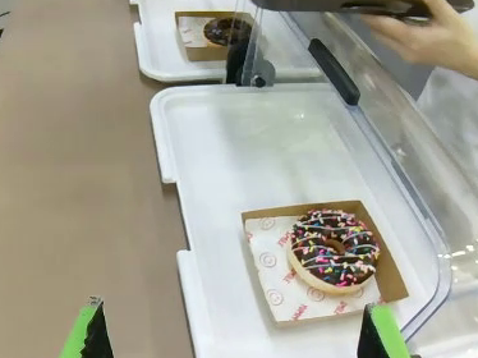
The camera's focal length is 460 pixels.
Would pulling the sprinkled donut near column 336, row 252 to the left bring it closer to the centre of the photo?
Yes
In photo terms, if a rope tied to the sprinkled donut is pulled leftwards, does the sprinkled donut move away from the centre or toward the centre?
Toward the centre
